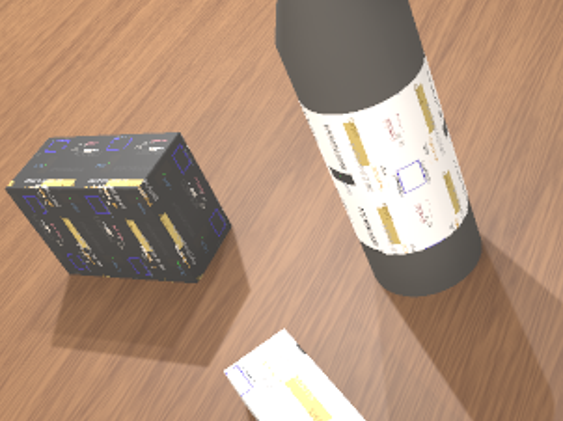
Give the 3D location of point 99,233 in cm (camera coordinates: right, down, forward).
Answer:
(-13.8, 1.8, 65.9)

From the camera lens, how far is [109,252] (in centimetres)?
67.3

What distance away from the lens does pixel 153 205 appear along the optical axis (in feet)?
2.002

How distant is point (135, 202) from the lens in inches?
23.98

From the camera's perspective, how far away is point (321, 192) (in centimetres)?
68.2

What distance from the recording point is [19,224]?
81.7 centimetres

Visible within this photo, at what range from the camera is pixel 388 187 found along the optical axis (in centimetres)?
50.2

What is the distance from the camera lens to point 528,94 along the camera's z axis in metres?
0.678

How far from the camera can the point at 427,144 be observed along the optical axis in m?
0.495

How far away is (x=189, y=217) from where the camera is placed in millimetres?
644

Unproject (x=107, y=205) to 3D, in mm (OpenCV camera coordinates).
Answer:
(-126, -3, 627)

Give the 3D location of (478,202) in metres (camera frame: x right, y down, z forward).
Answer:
(0.138, -0.006, 0.607)
